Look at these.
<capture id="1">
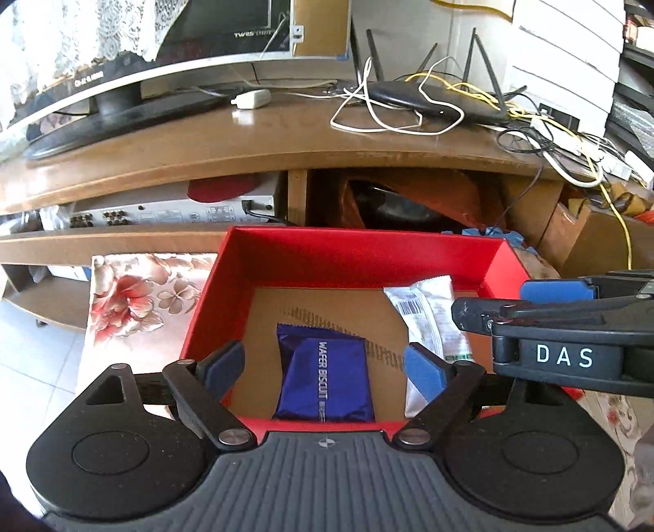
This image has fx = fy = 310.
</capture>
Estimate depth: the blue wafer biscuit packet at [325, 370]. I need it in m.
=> roughly 0.232 m
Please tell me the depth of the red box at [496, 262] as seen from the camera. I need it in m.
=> roughly 0.291 m
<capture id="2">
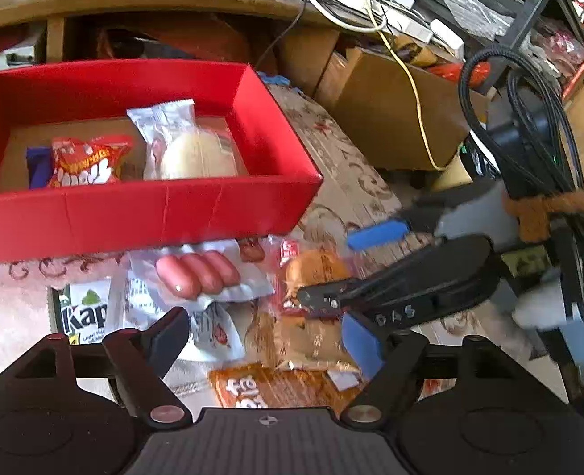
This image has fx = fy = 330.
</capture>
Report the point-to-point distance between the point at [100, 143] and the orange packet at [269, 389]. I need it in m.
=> roughly 0.230 m
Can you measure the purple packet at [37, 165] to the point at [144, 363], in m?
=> roughly 0.240 m
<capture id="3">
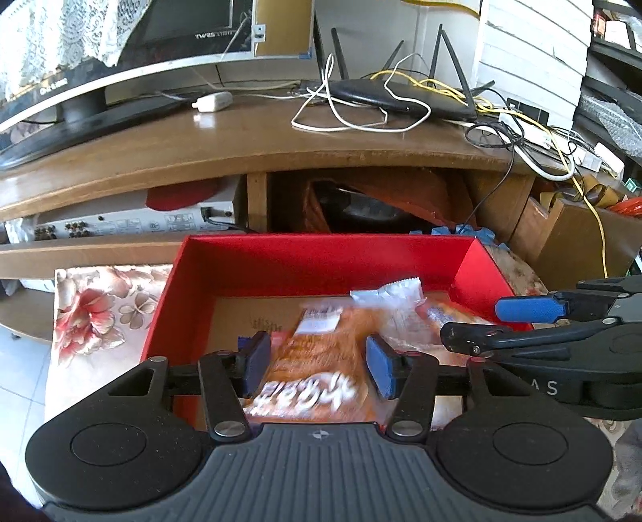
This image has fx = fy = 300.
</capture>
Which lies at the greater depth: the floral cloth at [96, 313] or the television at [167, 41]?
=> the television
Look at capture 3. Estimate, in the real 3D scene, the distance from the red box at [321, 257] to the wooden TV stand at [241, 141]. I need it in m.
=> roughly 0.140 m
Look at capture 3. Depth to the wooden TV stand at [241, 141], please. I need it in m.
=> roughly 0.269 m
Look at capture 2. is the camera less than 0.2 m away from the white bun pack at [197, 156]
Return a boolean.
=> false
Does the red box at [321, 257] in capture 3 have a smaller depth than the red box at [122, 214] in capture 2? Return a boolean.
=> false
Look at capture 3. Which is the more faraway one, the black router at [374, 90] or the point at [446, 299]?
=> the black router at [374, 90]
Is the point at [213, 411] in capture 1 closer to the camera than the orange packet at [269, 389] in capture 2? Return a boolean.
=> true
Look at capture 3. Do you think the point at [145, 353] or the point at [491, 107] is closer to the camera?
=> the point at [145, 353]
